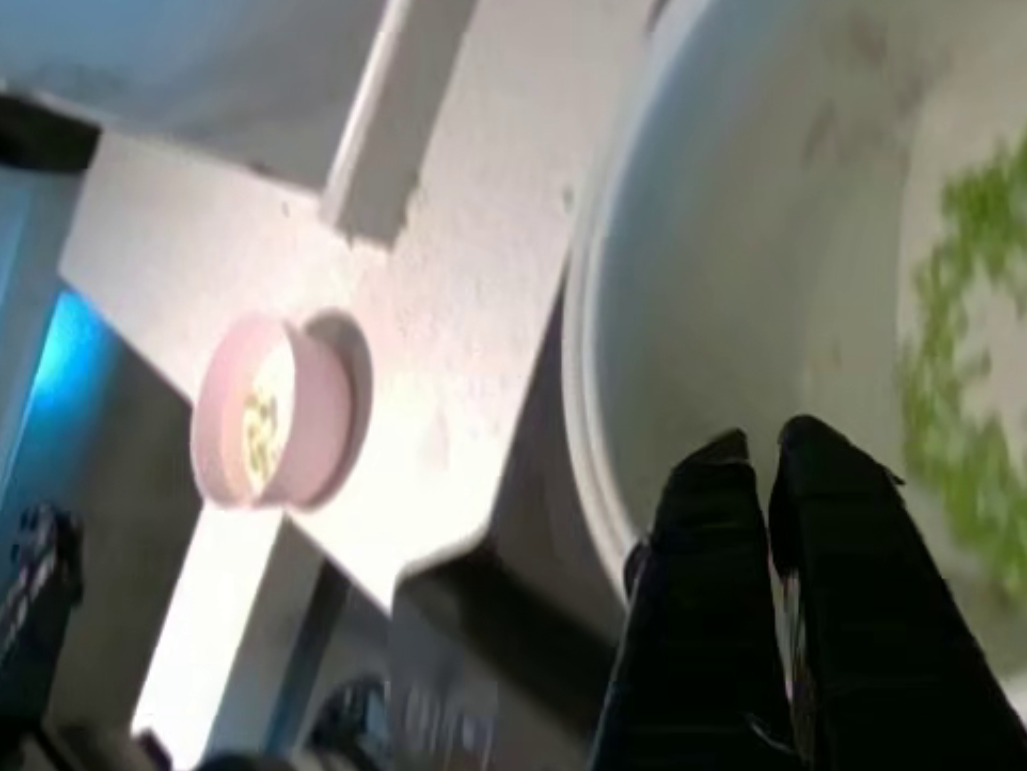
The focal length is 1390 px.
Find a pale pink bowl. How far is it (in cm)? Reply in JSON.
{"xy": [321, 385], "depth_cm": 81.7}
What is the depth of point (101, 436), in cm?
129.6
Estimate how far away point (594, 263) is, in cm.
40.3
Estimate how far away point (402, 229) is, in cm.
80.6
